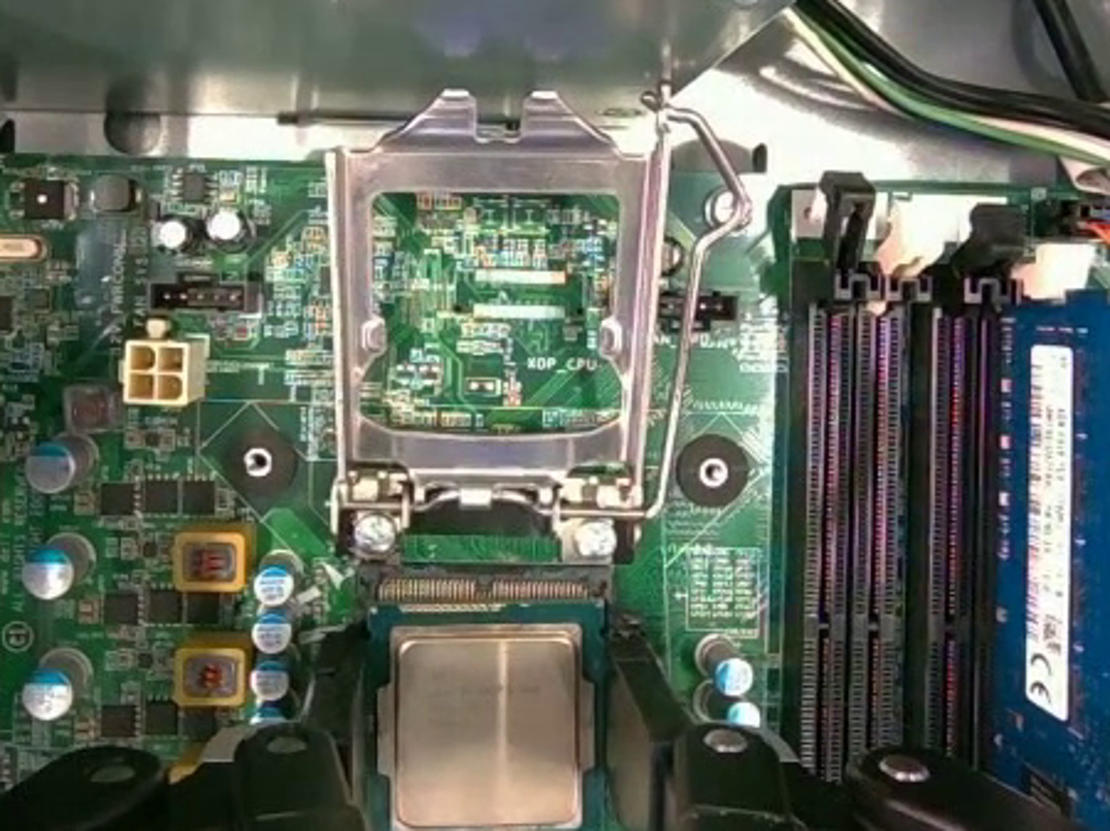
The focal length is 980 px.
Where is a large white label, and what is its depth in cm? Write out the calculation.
Position in the image: (1049, 553)
Edges: (1049, 346), (1049, 711)
Size in the image = 711 - 346 = 365 px
Real size ~ 5.3 cm
Depth = focal length * real size / size in the image = 980 * 5.3 / 365 = 14.2 cm
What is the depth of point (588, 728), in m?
0.150
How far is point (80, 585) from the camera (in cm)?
15.9
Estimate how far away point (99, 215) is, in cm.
16.1
